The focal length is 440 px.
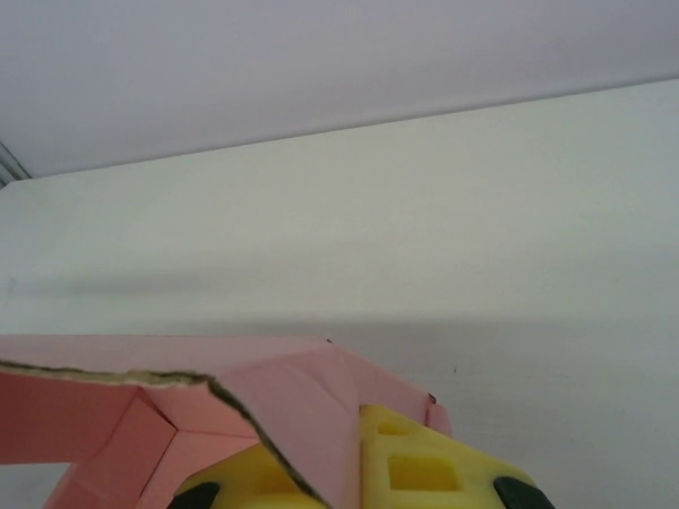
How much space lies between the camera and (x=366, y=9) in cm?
37.3

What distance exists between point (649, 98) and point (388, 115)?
0.706 feet

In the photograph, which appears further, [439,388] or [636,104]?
[636,104]

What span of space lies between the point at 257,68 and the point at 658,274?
38.0 cm

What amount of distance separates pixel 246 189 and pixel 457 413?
0.277 m

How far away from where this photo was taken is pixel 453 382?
206mm

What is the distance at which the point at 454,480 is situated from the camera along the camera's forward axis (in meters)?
0.067

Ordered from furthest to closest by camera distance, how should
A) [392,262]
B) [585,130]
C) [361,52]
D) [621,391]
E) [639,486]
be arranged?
[361,52] → [585,130] → [392,262] → [621,391] → [639,486]

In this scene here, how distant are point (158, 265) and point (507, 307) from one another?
261 millimetres

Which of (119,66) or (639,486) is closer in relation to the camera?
(639,486)

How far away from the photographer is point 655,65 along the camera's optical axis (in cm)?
33.6

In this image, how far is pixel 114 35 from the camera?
448mm

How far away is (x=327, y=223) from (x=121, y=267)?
177 mm

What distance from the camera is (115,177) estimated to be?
51.2 centimetres

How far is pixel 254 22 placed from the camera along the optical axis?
1.336 feet

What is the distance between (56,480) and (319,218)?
0.729 feet

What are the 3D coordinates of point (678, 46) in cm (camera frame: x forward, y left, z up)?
(32.2, -25.1, 15.4)

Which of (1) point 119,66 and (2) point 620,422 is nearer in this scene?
(2) point 620,422

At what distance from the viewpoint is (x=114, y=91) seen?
0.494m

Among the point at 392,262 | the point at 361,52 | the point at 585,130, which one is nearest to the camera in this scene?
the point at 392,262

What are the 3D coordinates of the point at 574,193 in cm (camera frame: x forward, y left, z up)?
(27.4, -14.7, 3.8)

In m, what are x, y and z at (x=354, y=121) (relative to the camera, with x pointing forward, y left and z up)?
(0.452, -0.016, 0.135)

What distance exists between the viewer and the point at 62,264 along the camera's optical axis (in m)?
0.396
